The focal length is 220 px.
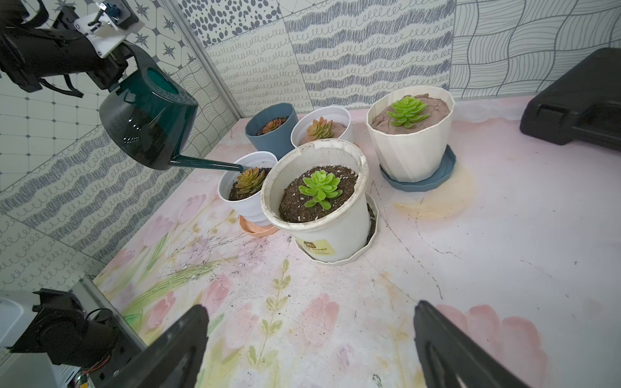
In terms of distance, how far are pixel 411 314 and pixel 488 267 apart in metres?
0.12

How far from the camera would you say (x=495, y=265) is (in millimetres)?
296

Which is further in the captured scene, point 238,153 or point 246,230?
point 238,153

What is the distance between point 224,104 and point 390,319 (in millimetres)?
952

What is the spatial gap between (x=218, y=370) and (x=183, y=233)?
13.93 inches

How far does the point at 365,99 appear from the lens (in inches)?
26.52

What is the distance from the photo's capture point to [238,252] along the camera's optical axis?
18.79 inches

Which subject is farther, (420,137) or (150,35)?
(150,35)

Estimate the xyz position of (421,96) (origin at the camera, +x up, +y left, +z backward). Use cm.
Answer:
(16.1, -21.1, -40.2)

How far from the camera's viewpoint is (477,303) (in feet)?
0.91

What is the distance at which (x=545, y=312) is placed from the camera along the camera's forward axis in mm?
251

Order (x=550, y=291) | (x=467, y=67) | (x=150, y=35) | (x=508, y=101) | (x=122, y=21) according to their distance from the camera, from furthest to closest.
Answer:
(x=150, y=35)
(x=467, y=67)
(x=508, y=101)
(x=122, y=21)
(x=550, y=291)

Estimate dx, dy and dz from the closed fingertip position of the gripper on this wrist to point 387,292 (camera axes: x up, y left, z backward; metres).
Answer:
(-0.092, -0.118, -0.227)

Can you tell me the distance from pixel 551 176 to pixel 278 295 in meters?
0.48

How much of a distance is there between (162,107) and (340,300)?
443 mm

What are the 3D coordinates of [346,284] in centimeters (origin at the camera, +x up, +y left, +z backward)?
(-14.3, -6.4, -35.0)

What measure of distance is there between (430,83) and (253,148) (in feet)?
1.81

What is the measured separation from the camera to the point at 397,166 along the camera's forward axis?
390mm

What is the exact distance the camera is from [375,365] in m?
0.28

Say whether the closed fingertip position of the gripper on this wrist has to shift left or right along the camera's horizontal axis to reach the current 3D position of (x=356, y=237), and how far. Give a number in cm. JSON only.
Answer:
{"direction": "right", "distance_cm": 7.6}

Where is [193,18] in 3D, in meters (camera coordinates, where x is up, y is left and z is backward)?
(0.544, 0.389, -0.739)

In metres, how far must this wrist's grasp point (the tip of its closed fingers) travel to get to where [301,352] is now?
0.28

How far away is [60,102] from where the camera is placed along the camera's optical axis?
21.56 inches

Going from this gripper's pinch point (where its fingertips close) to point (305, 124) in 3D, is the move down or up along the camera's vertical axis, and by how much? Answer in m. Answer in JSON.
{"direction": "up", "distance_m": 0.188}

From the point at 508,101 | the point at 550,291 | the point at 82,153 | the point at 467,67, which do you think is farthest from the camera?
the point at 82,153

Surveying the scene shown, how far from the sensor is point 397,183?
0.41 meters

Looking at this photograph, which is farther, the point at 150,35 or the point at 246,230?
the point at 150,35
